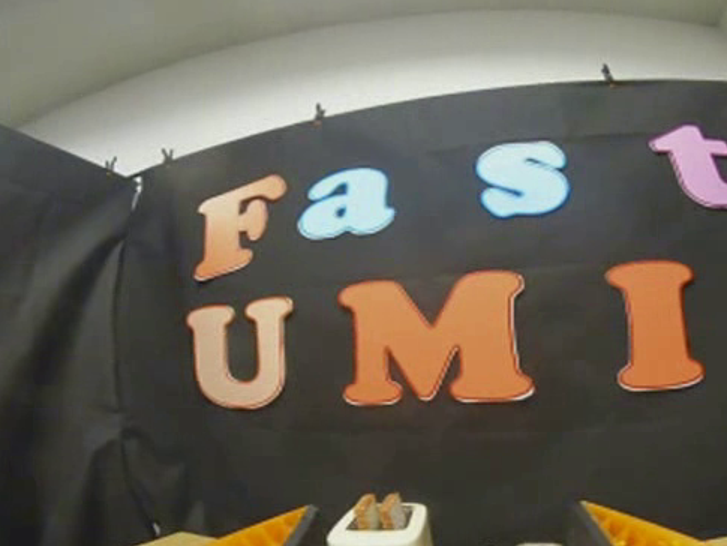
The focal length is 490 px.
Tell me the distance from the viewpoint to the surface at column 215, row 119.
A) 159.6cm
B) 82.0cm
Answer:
A) 159.6cm
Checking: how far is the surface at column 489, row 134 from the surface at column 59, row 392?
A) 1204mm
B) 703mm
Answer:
A) 1204mm
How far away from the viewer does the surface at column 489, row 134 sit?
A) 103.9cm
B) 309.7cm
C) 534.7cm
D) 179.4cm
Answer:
A) 103.9cm
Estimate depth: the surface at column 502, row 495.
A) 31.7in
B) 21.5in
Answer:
A) 31.7in
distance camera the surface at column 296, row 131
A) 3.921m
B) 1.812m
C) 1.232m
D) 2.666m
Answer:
C) 1.232m
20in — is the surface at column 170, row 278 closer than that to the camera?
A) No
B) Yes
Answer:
A) No
